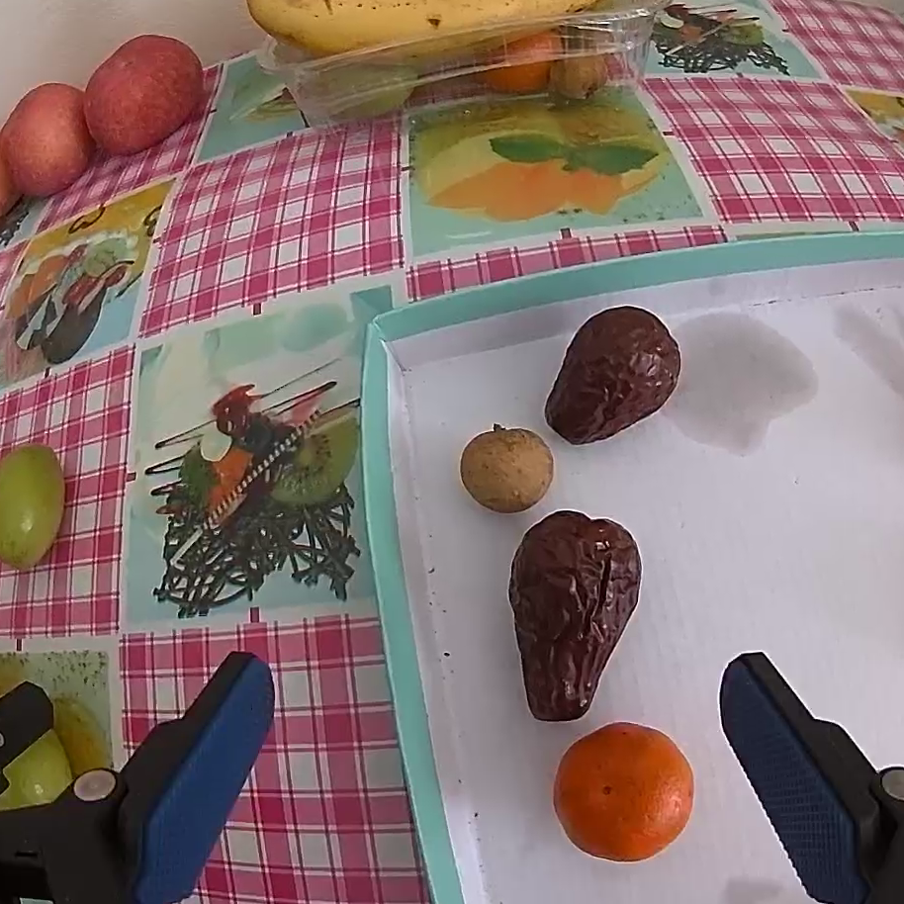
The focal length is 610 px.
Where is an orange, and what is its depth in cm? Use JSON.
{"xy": [624, 784], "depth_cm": 12.9}
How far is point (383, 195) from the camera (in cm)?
23.0
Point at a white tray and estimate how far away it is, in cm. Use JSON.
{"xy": [833, 548], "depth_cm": 16.7}
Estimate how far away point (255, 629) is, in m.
0.18
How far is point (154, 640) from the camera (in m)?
0.19
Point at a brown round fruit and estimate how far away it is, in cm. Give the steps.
Location: (503, 468)
Opposite edges: (460, 469), (553, 469)
Size in the image = 553 - 460 = 93 px
Actual size ≈ 2.6 cm
Distance = focal length * actual size / size in the image = 610 * 2.6 / 93 = 17.1 cm
